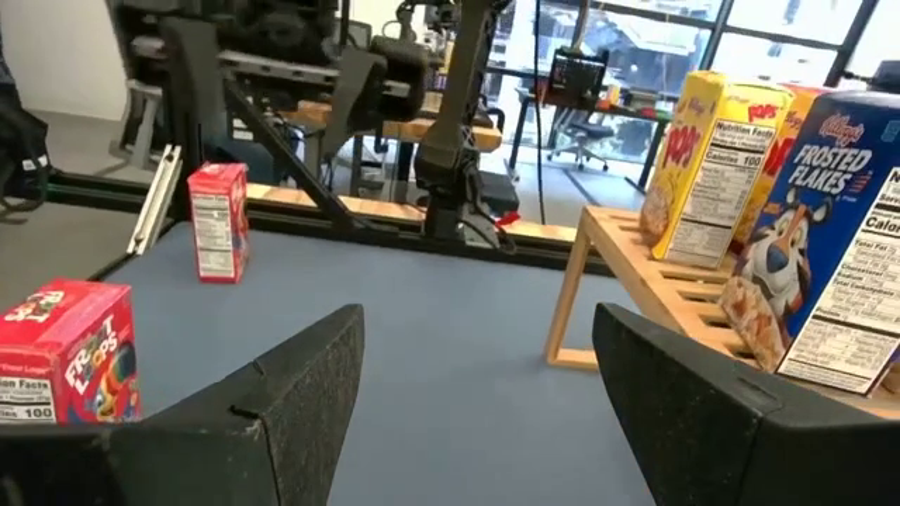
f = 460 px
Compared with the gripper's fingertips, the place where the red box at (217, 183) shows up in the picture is higher.
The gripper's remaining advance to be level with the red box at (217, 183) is 36.5 centimetres.
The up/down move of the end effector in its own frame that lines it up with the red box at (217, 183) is 4.4 centimetres down.
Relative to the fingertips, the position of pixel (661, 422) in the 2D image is lower.
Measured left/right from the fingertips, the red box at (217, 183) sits 24.5 centimetres left.
